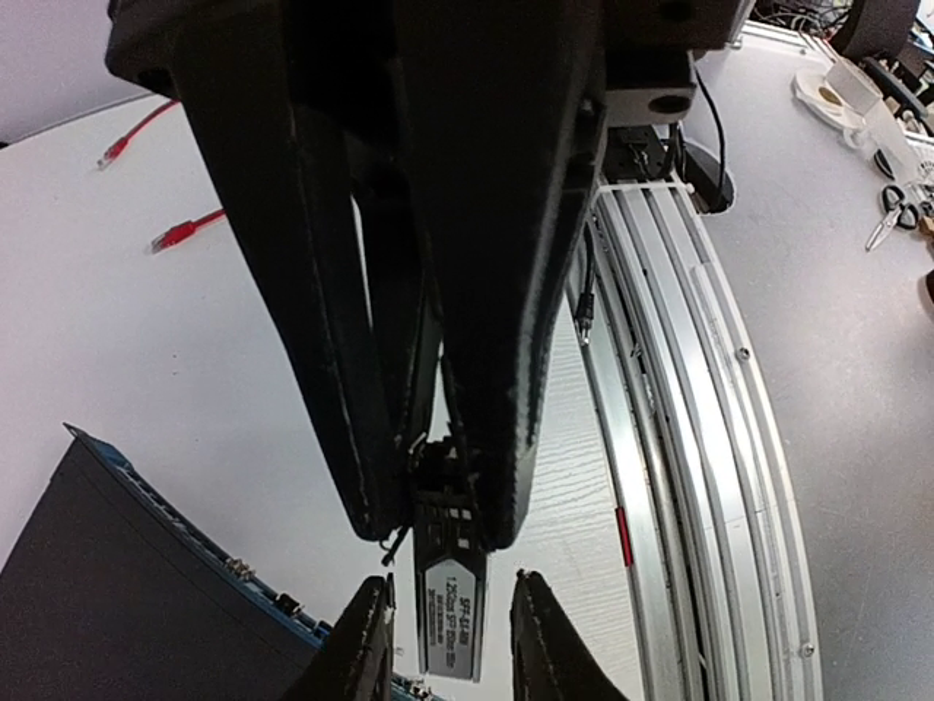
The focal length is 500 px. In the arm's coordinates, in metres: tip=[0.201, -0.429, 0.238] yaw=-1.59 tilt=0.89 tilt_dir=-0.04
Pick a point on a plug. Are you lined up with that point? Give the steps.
Plug: pixel (450, 621)
Where the gripper would land, going straight down: (451, 599)
Offset right in the image ≈ 0.000 m
Offset up in the image ≈ -0.006 m
Image right, in the arm's axes = (cos(yaw), sin(yaw)) = (cos(-1.59), sin(-1.59)) = (-0.019, -1.000)
Image up, in the arm's axes = (-sin(yaw), cos(yaw)) = (1.000, -0.019)
Move = offset right × image right + offset up × image up = 0.000 × (-0.019, -1.000) + (-0.006) × (1.000, -0.019) = (-0.006, 0.000) m
New position = tip + move = (0.201, -0.429) + (-0.006, 0.000) = (0.195, -0.429) m
Length of the move = √((-0.006)² + 0.000²) = 0.006 m
Lined up (within 0.02 m)? 0.006 < 0.02, so yes
